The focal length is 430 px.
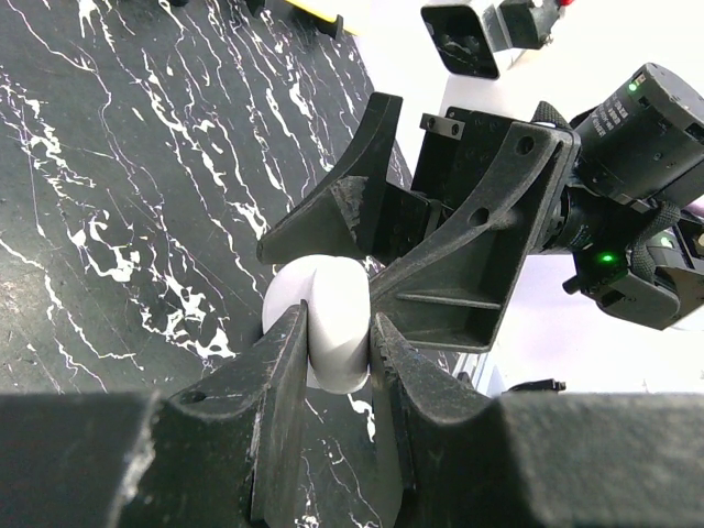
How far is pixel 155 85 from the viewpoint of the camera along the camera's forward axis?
0.324 metres

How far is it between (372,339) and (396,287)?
0.052 meters

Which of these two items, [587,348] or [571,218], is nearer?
[571,218]

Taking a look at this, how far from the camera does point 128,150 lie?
28.9cm

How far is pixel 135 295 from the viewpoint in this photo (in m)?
0.266

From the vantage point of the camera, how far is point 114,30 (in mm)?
308

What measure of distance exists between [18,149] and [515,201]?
0.845ft

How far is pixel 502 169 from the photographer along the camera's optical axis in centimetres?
17.3

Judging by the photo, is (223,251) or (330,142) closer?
(223,251)

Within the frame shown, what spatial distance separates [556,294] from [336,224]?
1.972 feet

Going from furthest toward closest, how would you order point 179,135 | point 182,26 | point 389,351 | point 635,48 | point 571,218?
point 635,48 → point 182,26 → point 179,135 → point 571,218 → point 389,351

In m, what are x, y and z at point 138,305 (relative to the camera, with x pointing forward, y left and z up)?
(0.265, 0.127, -0.024)

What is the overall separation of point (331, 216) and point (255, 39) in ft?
0.987

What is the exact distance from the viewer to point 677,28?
53.5cm

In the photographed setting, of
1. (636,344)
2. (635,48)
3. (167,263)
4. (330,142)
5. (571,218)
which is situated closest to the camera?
(571,218)

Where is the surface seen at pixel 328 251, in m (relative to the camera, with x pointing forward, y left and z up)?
(0.260, 0.009, 0.009)

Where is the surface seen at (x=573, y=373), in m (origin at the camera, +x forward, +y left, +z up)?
(0.773, -0.415, -0.192)

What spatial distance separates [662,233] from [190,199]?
0.321m

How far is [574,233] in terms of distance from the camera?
0.854ft

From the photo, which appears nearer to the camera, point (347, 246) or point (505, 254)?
point (505, 254)

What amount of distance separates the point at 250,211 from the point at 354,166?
0.150 m

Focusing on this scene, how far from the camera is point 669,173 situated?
0.223m

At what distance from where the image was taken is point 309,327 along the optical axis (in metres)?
0.137
